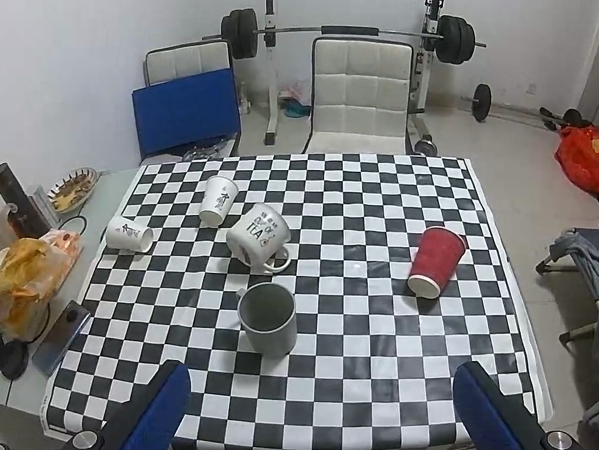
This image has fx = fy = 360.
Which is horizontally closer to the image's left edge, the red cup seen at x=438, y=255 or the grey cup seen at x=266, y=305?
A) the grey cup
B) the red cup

A

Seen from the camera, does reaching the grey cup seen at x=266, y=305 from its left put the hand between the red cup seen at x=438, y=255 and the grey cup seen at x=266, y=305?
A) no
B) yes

A

